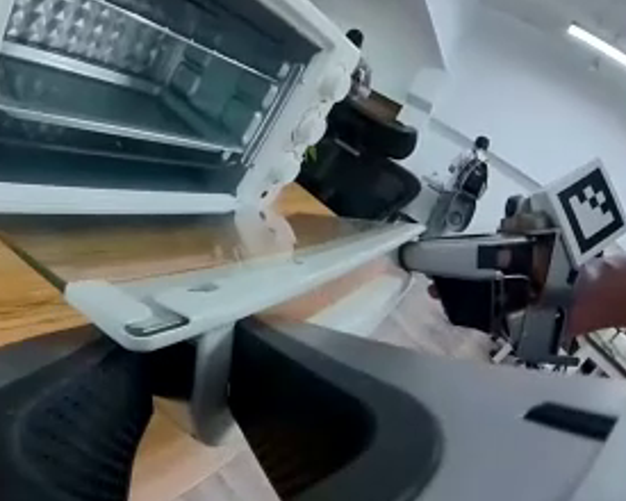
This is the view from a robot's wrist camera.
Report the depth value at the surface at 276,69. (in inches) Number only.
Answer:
15.0
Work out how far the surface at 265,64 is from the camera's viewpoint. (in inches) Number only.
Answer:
14.8
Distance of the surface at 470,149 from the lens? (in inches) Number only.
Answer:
186.9
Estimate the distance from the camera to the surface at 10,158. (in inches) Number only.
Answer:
7.9
